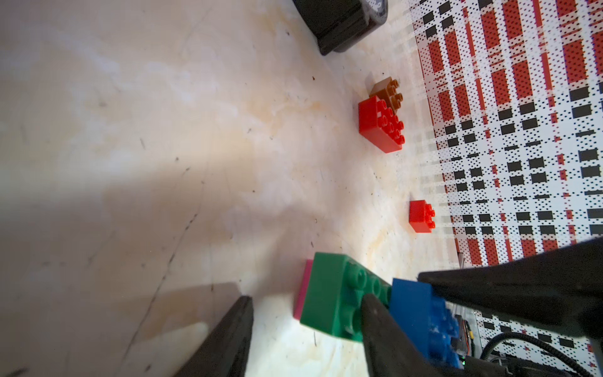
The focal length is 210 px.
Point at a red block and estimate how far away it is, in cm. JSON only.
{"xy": [382, 127], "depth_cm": 20.4}
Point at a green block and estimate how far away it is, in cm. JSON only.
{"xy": [342, 280], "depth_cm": 9.5}
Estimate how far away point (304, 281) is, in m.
0.129
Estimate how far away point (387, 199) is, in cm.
24.1
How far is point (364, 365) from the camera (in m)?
0.166
